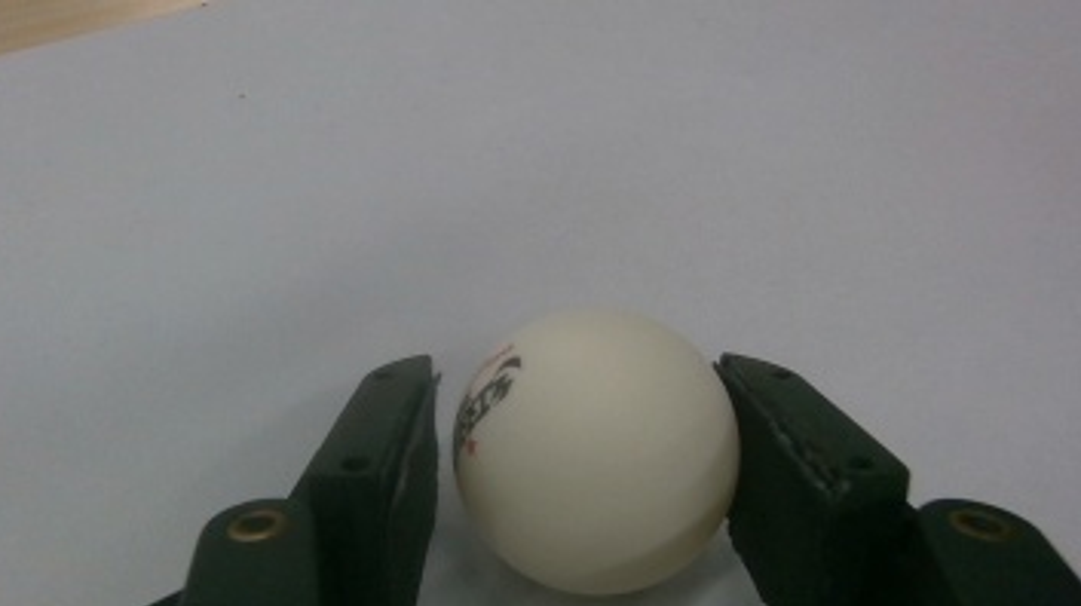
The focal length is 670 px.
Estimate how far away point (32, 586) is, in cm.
10.2
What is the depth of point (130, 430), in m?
0.117
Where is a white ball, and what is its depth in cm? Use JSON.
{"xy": [595, 430], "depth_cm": 6.8}
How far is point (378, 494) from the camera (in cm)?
6.8
